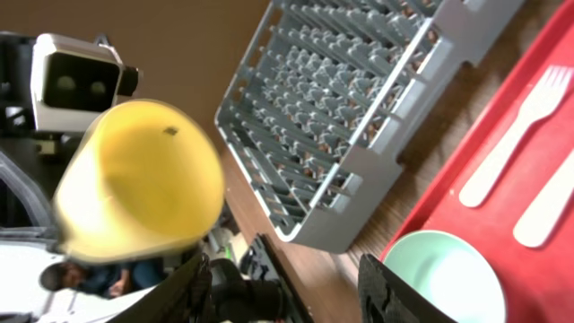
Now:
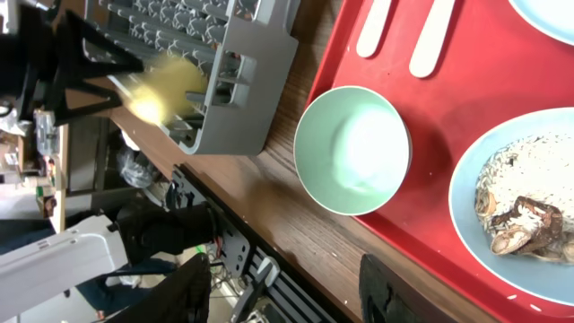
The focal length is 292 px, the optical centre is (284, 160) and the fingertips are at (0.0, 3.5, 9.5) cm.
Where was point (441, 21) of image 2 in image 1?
[557, 200]
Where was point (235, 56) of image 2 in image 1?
[346, 173]
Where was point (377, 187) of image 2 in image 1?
out of view
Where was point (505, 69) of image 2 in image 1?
out of view
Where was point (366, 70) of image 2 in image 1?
[466, 218]
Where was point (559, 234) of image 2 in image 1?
out of view
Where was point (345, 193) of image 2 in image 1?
out of view
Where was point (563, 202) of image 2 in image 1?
out of view
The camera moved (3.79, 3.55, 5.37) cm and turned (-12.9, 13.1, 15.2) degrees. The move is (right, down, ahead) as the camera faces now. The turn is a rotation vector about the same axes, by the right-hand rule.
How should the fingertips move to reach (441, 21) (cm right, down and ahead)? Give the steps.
In image 1: (557, 200)
Lens distortion: small
With the camera's turn undone = (557, 200) rotated by (12.9, -13.1, -15.2) degrees = (449, 79)
Parallax in y = 79 - 21 = 58 px
Pixels from centre = 79 - 160 = -81 px
Depth = (focal length · move down - pixels from centre · move ahead) / parallax = (292 · 3.55 - (-81) · 5.37) / 58 = (1036.6 - (-434.97)) / 58 = 1471.57 / 58 = 25.4 cm
Right of the camera ≈ 13.8 cm
Down from the camera ≈ -12.3 cm
Offset = (right, down, depth) - fingertips = (13.8, -12.3, 25.4) - (0.0, 3.5, 9.5) = (13.8, -15.8, 15.9) cm
Would closing now pinch that exact spot? no
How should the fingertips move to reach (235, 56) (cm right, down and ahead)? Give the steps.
In image 1: (346, 173)
Lens distortion: small
With the camera's turn undone = (346, 173) rotated by (12.9, -13.1, -15.2) degrees = (272, 100)
Parallax in y = 100 - 56 = 44 px
Pixels from centre = 100 - 160 = -60 px
Depth = (focal length · move down - pixels from centre · move ahead) / parallax = (292 · 3.55 - (-60) · 5.37) / 44 = (1036.6 - (-322.2)) / 44 = 1358.8 / 44 = 30.9 cm
Right of the camera = (x - centre x) · depth / focal length = (235 - 284) · 30.9 / 292 = -5.2 cm
Down from the camera = (y - centre y) · depth / focal length = (56 - 160) · 30.9 / 292 = -11.0 cm
Offset = (right, down, depth) - fingertips = (-5.2, -11.0, 30.9) - (0.0, 3.5, 9.5) = (-5.2, -14.5, 21.4) cm
Would closing now pinch that exact spot? no
